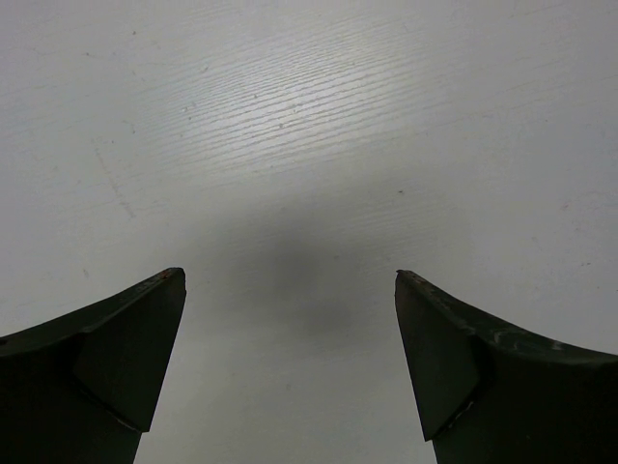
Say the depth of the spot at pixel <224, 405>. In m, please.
The depth is 0.327 meters.
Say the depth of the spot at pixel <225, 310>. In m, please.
The depth is 0.308 meters.
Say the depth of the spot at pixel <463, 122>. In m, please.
The depth is 0.276 meters.
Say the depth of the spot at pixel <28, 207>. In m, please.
The depth is 0.289 meters.
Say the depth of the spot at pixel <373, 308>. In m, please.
The depth is 0.308 meters.
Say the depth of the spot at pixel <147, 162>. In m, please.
The depth is 0.282 meters.
